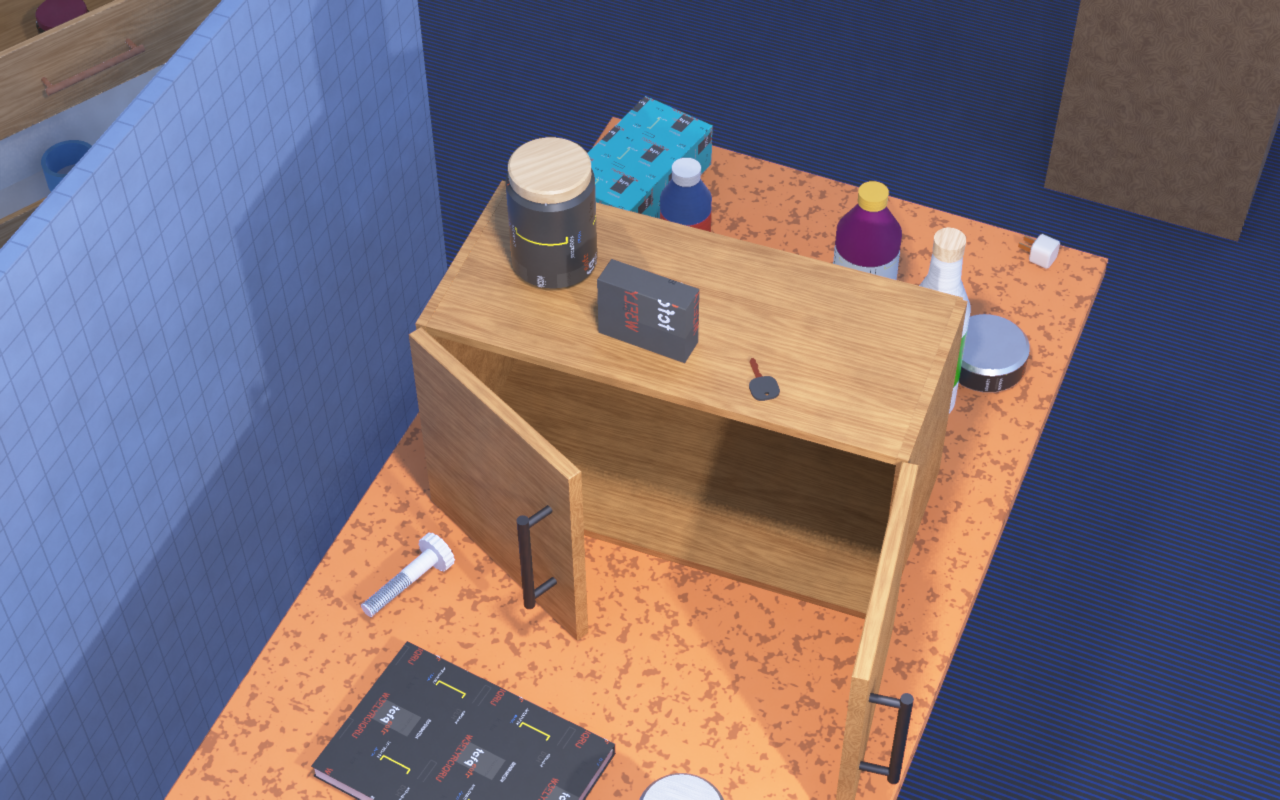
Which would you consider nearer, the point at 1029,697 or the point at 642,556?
the point at 642,556

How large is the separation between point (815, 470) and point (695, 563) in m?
0.165

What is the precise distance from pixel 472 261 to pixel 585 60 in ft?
6.706

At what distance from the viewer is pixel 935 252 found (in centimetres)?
193.5

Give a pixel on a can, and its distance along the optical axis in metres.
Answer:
[993, 354], 2.099 metres

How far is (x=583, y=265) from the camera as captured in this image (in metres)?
1.858

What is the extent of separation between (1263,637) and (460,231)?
4.913ft

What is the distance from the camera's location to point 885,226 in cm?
205.8

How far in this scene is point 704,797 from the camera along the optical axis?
168.4cm

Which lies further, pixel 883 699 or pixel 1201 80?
pixel 1201 80

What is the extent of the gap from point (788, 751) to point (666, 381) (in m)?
0.351

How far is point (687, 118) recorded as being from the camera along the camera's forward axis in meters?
2.299

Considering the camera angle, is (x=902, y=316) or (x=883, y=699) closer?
(x=883, y=699)

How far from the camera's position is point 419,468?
6.730ft

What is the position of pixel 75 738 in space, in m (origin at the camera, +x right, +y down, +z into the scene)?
(-0.596, 0.358, 2.166)

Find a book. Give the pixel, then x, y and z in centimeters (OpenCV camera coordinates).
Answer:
(457, 740), at (-16.2, 30.3, 182.6)

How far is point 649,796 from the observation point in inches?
66.32

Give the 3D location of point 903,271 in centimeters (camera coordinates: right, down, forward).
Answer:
(28.6, -13.9, 222.5)

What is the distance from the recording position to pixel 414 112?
249.0cm
